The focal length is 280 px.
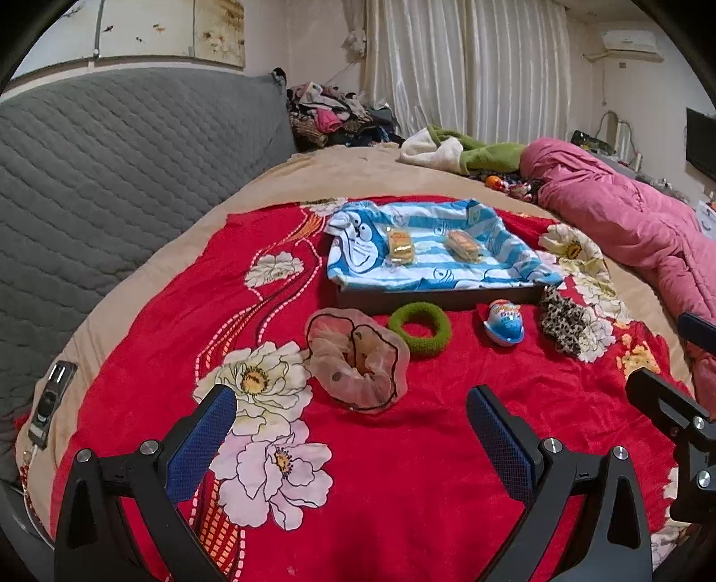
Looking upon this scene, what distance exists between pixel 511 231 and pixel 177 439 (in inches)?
23.68

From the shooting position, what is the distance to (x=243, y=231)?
53.2 cm

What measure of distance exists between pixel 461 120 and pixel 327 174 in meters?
2.014

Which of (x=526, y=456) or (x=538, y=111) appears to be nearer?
(x=526, y=456)

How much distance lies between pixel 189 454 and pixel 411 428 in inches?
7.52

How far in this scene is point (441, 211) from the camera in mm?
495

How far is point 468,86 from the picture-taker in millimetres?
1815

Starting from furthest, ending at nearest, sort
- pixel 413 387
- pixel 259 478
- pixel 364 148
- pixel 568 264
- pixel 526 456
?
pixel 364 148
pixel 568 264
pixel 413 387
pixel 259 478
pixel 526 456

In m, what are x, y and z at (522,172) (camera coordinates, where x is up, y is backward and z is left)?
(0.486, -0.777, -0.609)

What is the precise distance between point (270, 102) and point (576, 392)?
69.10 inches

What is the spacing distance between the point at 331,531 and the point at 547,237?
588 millimetres

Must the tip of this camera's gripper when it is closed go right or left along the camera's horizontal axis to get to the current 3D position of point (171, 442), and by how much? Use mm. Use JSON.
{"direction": "left", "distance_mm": 57}

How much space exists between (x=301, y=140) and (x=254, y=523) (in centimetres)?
194.4

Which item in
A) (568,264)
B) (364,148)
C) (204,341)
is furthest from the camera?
(364,148)

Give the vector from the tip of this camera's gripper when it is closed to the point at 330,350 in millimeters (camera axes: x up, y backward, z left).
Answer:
(-5, -116, 22)

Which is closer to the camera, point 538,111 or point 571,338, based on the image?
point 571,338

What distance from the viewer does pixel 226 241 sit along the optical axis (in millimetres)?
492

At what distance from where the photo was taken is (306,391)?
250 mm

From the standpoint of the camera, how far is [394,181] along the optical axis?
0.843 m

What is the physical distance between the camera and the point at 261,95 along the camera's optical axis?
1.107 metres

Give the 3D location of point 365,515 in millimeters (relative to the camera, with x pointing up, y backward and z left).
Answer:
(-153, -160, -8)

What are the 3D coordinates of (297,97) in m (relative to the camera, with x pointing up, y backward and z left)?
(1.539, -1.582, 0.417)

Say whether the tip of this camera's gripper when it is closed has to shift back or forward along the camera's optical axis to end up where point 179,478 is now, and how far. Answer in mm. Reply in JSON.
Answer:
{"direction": "back", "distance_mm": 73}

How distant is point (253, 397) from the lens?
0.245 meters

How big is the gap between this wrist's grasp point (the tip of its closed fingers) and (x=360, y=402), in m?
0.110

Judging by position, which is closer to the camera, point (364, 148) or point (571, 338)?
point (571, 338)

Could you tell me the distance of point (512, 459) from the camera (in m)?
0.067
